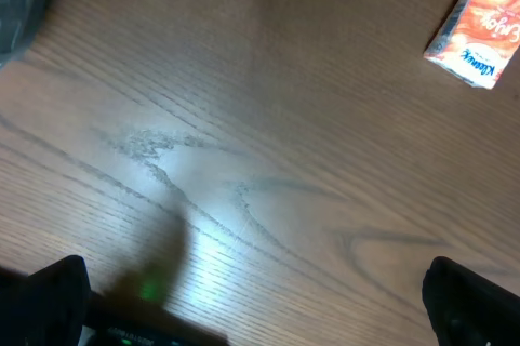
how do i move the hand so it points straight at the orange box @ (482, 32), left/right and up/down
Report lengths in cm. Positive means right and up.
Answer:
(16.8, 3.8)
distance camera the orange box
Report lengths in cm.
Answer:
25.6
